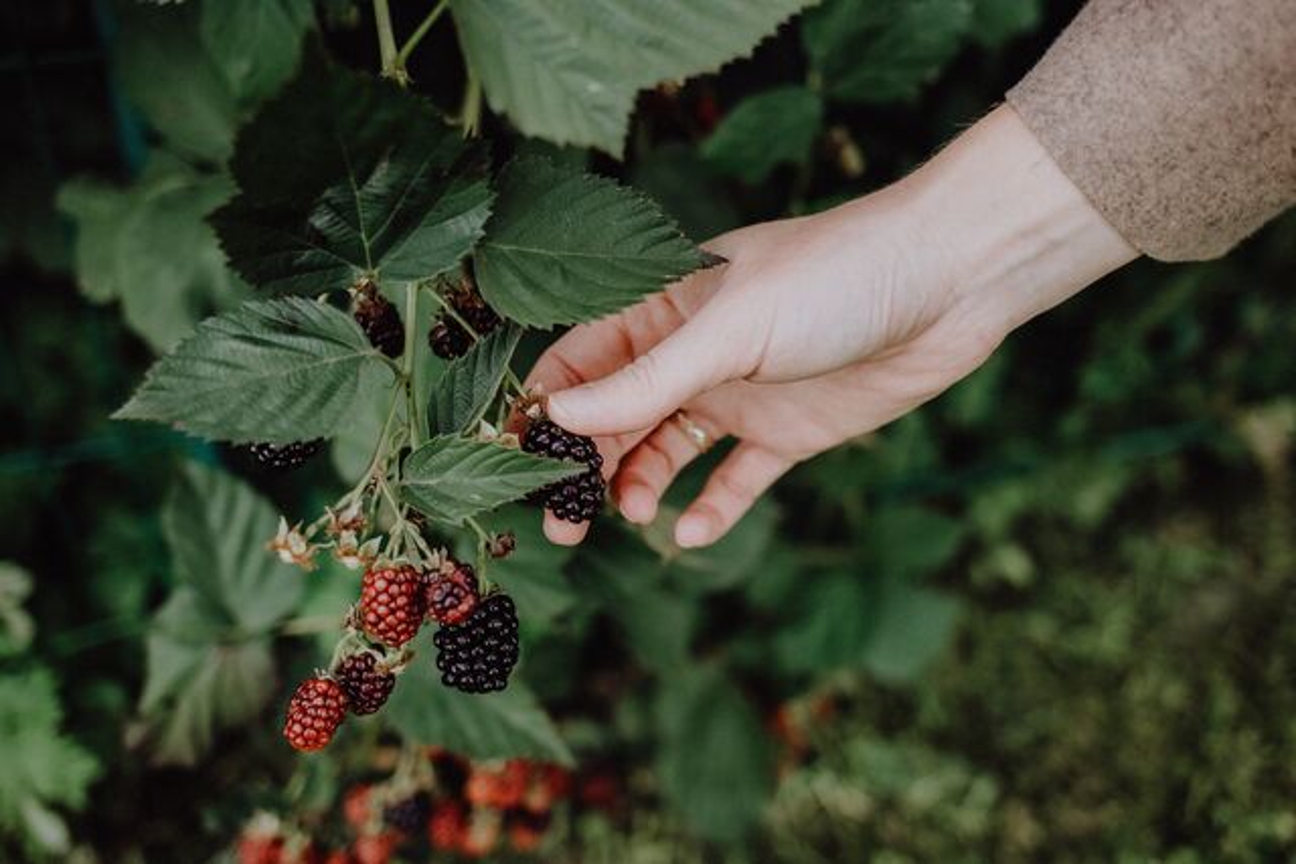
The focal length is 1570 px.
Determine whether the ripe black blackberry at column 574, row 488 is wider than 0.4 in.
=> yep
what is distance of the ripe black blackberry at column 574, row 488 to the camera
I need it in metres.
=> approximately 0.433 m
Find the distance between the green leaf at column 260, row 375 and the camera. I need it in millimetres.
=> approximately 415 mm
